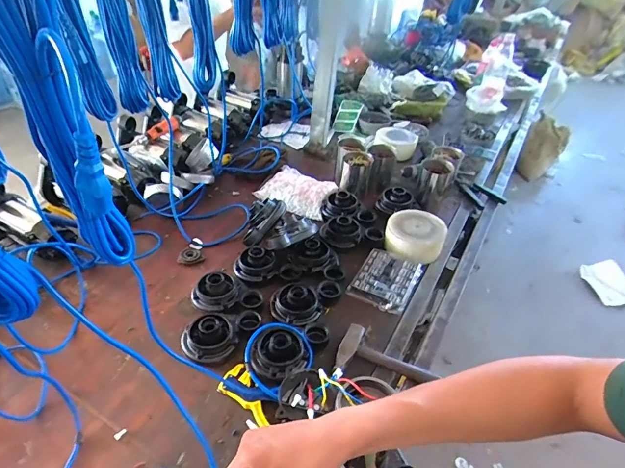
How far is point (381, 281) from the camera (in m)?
0.934
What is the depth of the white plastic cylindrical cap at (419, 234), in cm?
102.9
